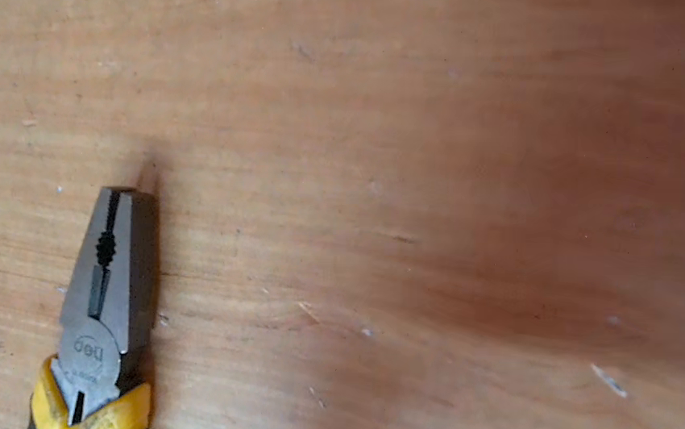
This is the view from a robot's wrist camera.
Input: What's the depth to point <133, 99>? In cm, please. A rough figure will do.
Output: 15 centimetres
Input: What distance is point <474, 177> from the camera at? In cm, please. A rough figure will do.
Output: 13 centimetres
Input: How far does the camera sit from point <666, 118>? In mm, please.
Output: 125 millimetres
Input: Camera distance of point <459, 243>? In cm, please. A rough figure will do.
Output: 13 centimetres
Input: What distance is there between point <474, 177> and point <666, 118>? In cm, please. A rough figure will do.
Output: 4 centimetres
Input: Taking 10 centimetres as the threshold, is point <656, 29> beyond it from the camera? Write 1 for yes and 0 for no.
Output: 1
